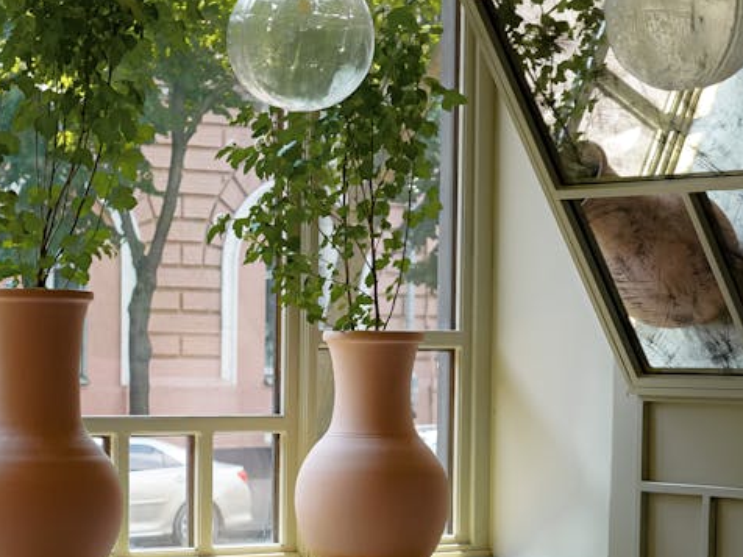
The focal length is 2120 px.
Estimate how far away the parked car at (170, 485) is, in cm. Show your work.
Edge pixels: (128, 493), (251, 493)
True size ≈ 28.1 cm
Size in pixels = 251 - 128 = 123 px
Depth = focal length * true size / size in pixels = 2120 * 28.1 / 123 = 484.3 cm
